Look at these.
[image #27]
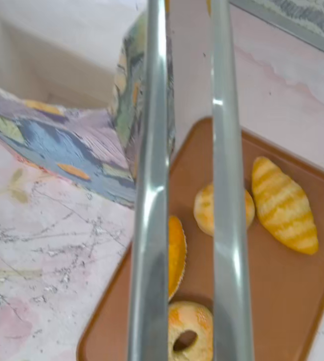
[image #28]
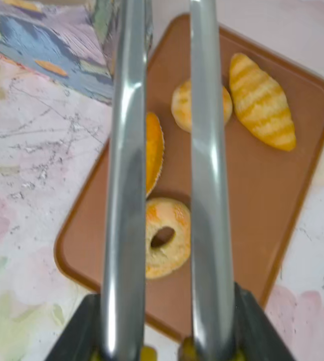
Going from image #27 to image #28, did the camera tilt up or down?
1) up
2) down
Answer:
2
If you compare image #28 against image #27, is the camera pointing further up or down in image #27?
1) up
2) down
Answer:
1
